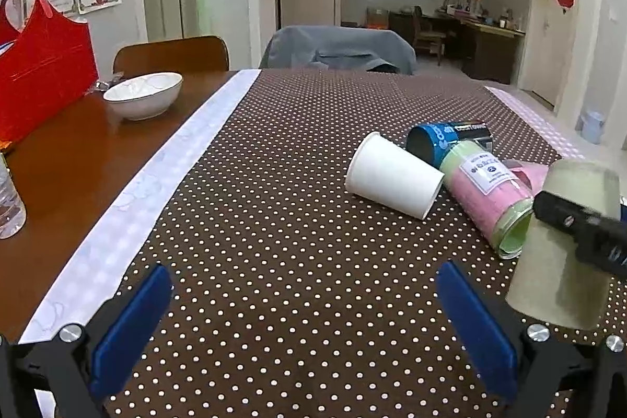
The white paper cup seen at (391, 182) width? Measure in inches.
roughly 2.3 inches
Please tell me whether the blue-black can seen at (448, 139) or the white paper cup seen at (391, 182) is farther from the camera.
the blue-black can
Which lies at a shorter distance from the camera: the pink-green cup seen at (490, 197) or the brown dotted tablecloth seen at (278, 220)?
the pink-green cup
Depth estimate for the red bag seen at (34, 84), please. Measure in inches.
roughly 21.4 inches
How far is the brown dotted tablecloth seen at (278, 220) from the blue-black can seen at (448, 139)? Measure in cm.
roughly 21.8 centimeters
